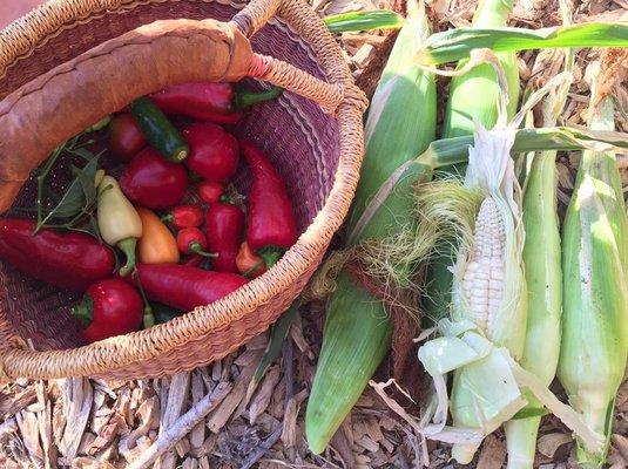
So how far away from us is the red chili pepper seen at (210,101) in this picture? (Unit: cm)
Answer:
~82.9 cm
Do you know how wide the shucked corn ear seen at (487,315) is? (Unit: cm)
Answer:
~5.9 cm
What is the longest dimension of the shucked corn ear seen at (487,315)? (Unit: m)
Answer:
~0.238 m
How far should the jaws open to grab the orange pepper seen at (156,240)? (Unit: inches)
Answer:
~1.1 in
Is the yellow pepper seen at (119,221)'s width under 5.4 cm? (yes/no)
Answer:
Yes
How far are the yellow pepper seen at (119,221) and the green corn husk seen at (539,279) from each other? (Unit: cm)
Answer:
~31.6 cm
